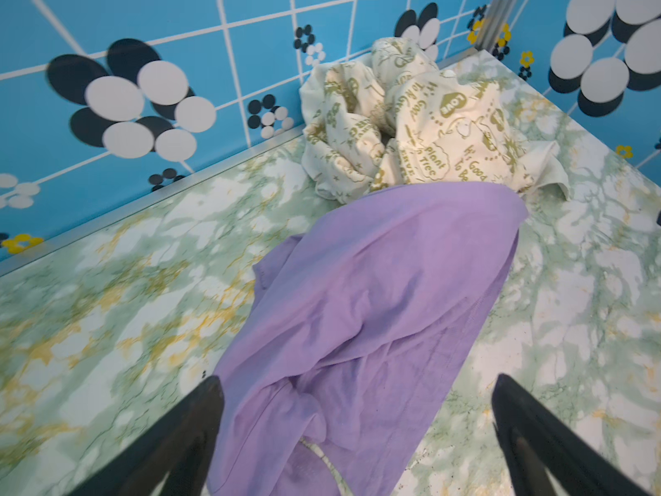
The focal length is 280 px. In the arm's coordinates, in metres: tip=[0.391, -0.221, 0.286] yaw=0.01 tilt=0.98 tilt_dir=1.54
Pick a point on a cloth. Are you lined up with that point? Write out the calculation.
Cloth: pixel (376, 293)
Spot straight below the gripper: (338, 396)
Offset right in the image ≈ 0.041 m
Offset up in the image ≈ 0.098 m
Image right, in the arm's axes = (cos(yaw), sin(yaw)) = (cos(0.01), sin(0.01)) = (1.000, 0.010)
Image up, in the arm's axes = (-sin(yaw), cos(yaw)) = (-0.010, 1.000)
Move = offset right × image right + offset up × image up = 0.041 × (1.000, 0.010) + 0.098 × (-0.010, 1.000) = (0.040, 0.098) m
New position = tip + move = (0.391, -0.221) + (0.040, 0.098) = (0.431, -0.123) m
Length of the move = √(0.040² + 0.098²) = 0.106 m
Lined up (within 0.02 m)? 0.106 ≥ 0.02, so no
